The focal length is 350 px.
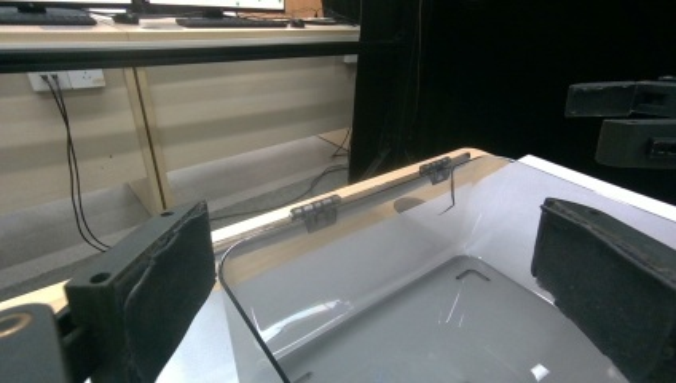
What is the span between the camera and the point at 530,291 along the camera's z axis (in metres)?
0.279

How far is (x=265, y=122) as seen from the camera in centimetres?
151.5

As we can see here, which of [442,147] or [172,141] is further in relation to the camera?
[442,147]

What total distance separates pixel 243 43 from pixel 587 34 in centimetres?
99.2

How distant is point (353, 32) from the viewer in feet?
5.042

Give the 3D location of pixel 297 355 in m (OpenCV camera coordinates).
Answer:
(-0.026, 0.103, 0.218)

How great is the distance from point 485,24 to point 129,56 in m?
1.117

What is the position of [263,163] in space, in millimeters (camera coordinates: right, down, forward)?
(-426, -162, 1973)

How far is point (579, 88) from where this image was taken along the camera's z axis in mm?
255

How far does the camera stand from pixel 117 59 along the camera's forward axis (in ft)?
2.484

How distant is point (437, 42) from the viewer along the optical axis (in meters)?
1.271

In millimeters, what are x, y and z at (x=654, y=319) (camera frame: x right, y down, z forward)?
(57, 23, 62)

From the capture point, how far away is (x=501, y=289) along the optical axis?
28.0cm

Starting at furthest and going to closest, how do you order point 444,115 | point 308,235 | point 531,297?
point 444,115, point 531,297, point 308,235

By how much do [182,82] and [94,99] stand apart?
0.921 feet

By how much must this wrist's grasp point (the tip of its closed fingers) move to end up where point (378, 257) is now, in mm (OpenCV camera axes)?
(19, 39, 133)

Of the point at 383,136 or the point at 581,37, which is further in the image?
the point at 383,136

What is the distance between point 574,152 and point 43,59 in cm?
141.4

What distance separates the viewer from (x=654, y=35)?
90.3 cm

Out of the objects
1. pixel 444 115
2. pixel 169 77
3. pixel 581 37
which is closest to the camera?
pixel 581 37

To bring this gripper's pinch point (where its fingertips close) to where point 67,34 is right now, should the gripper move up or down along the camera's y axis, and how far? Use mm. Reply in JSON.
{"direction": "up", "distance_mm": 438}

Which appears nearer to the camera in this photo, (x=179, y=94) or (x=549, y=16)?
(x=549, y=16)

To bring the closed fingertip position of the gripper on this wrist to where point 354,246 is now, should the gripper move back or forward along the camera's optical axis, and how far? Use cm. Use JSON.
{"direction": "forward", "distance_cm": 10.7}

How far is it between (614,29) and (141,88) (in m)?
1.440

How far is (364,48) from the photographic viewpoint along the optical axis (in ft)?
3.906

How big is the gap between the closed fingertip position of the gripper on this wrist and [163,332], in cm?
6.6

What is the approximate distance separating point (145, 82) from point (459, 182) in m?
1.203
